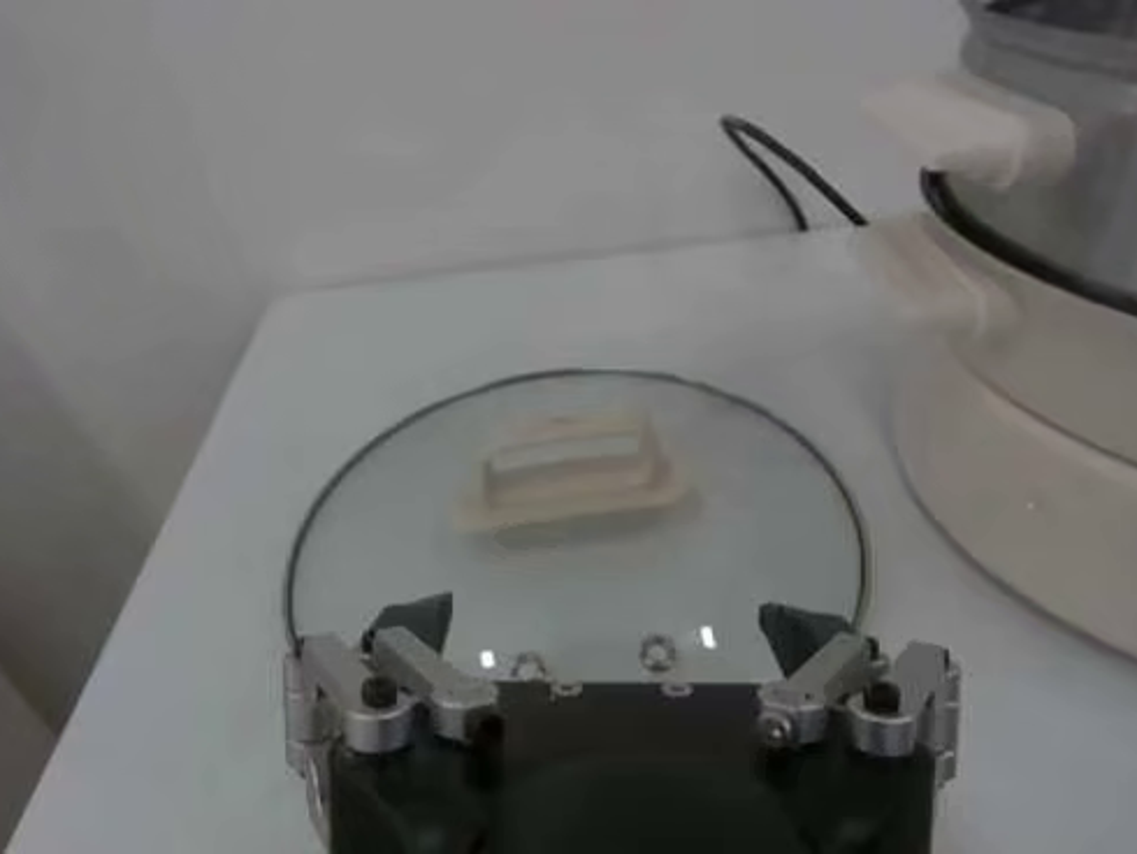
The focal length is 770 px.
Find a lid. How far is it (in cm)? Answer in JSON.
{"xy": [613, 509], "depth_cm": 34.5}
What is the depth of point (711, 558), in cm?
35.2
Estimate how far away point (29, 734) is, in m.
0.632
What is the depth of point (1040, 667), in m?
0.298
